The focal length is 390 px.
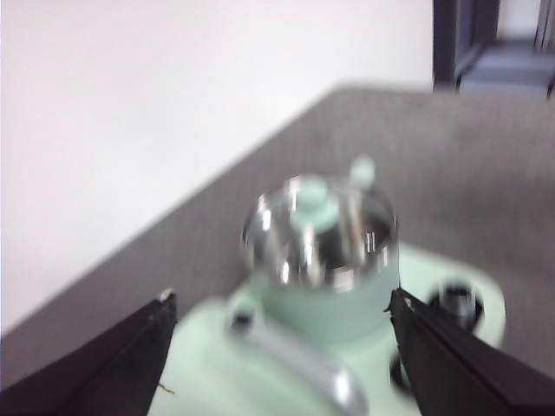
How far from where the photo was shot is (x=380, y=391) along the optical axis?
333 millimetres

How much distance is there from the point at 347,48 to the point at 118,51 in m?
0.656

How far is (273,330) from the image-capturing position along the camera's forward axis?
0.331 m

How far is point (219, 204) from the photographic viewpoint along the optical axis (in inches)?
28.45

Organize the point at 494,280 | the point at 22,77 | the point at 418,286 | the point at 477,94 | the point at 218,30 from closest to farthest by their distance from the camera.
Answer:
the point at 418,286 → the point at 494,280 → the point at 22,77 → the point at 218,30 → the point at 477,94

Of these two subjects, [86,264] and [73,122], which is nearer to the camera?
[73,122]

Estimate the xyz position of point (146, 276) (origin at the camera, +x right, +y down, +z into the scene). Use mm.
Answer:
(-214, 105, 612)

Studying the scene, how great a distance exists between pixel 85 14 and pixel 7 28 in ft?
0.349

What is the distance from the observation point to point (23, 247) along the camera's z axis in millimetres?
584

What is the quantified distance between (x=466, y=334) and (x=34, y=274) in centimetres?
66.9

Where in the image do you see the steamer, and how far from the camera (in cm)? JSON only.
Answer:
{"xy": [321, 299], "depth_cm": 34.8}

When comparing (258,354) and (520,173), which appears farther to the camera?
(520,173)

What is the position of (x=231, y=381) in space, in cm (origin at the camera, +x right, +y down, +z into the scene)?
(-4.5, 15.0, 34.1)

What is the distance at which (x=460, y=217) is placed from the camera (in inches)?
22.37

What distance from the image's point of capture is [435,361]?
0.301ft

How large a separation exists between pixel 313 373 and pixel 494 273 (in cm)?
30.0

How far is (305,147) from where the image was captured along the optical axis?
824mm

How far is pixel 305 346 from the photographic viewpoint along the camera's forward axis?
31.3 centimetres
